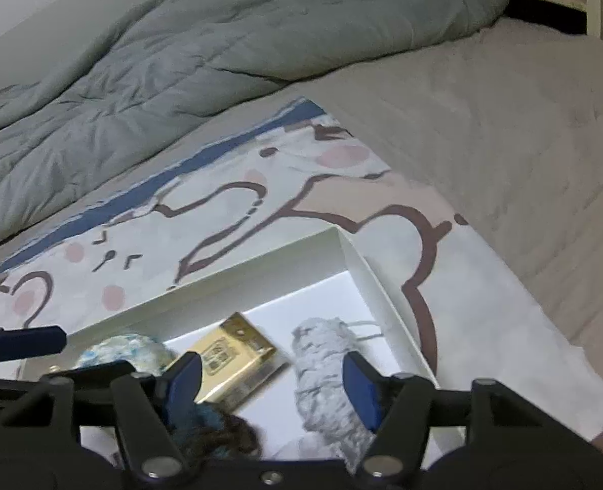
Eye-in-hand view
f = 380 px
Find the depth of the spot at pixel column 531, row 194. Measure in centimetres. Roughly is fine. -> approx. 34 cm
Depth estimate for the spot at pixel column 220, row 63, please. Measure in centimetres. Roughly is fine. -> approx. 63 cm
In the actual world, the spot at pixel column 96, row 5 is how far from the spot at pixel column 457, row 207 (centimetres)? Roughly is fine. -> approx. 109 cm
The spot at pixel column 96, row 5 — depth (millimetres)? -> approx. 812 mm
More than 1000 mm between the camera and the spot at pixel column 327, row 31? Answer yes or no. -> no
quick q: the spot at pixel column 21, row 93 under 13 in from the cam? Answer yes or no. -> no
